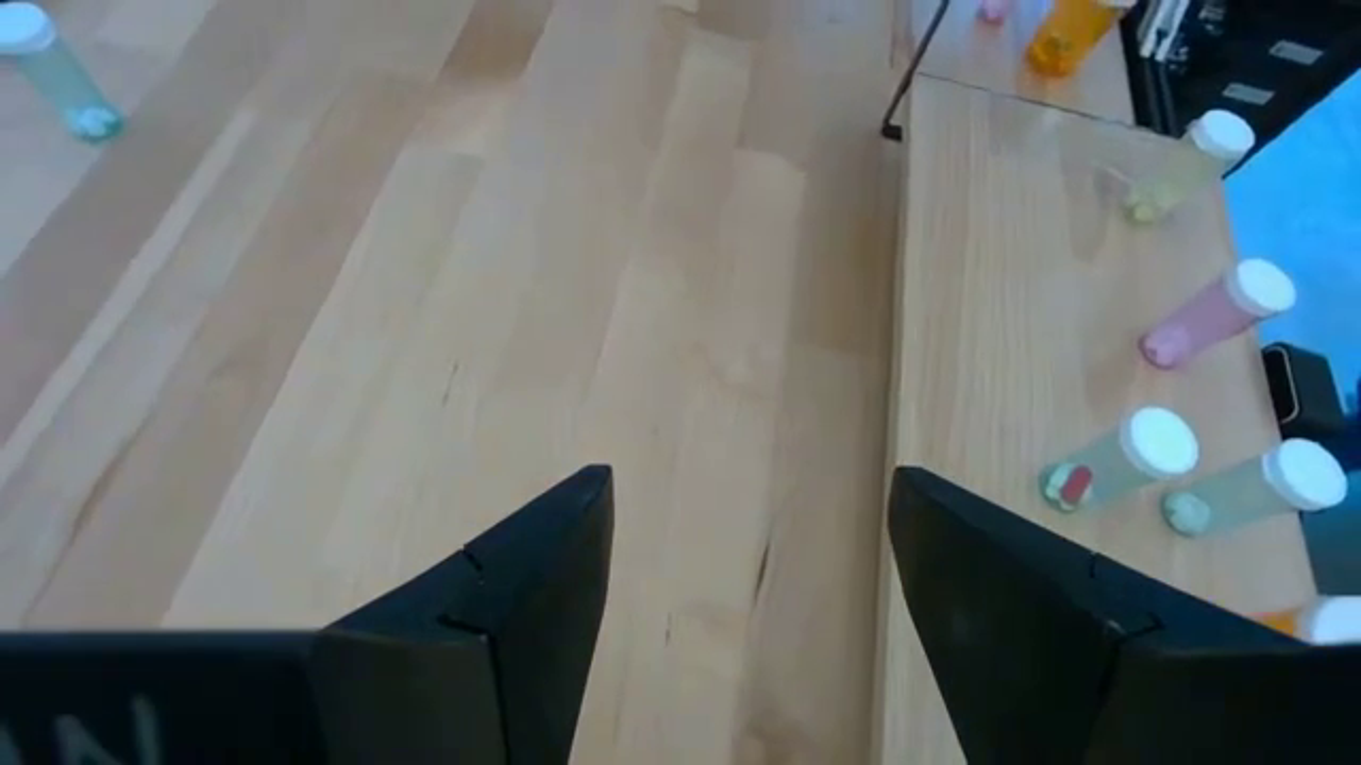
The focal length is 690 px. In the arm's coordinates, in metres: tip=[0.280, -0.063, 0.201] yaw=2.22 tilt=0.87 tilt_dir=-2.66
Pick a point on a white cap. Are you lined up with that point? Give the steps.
White cap: pixel (1160, 445)
Going straight down, the gripper lands at: (621, 672)
Offset right in the picture ≈ 0.184 m
Offset up in the picture ≈ 0.067 m
Picture right, in the arm's axes = (cos(yaw), sin(yaw)) = (cos(2.22), sin(2.22)) = (-0.605, 0.797)
Picture up, in the arm's axes = (-sin(yaw), cos(yaw)) = (-0.797, -0.605)
Move = offset right × picture right + offset up × picture up = 0.184 × (-0.605, 0.797) + 0.067 × (-0.797, -0.605) = (-0.165, 0.106) m
New position = tip + move = (0.280, -0.063) + (-0.165, 0.106) = (0.115, 0.043) m
Distance to move = √((-0.165)² + 0.106²) = 0.196 m
Lined up (within 0.02 m)? 0.196 ≥ 0.02, so no
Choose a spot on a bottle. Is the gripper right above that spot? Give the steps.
Bottle: pixel (1249, 294)
Going straight down, the gripper lands at: (621, 672)
Offset right in the picture ≈ 0.250 m
Offset up in the picture ≈ 0.139 m
Picture right, in the arm's axes = (cos(yaw), sin(yaw)) = (cos(2.22), sin(2.22)) = (-0.605, 0.797)
Picture up, in the arm's axes = (-sin(yaw), cos(yaw)) = (-0.797, -0.605)
Move = offset right × picture right + offset up × picture up = 0.250 × (-0.605, 0.797) + 0.139 × (-0.797, -0.605) = (-0.262, 0.115) m
New position = tip + move = (0.280, -0.063) + (-0.262, 0.115) = (0.018, 0.052) m
Distance to move = √((-0.262)² + 0.115²) = 0.286 m
Lined up (within 0.02 m)? 0.286 ≥ 0.02, so no
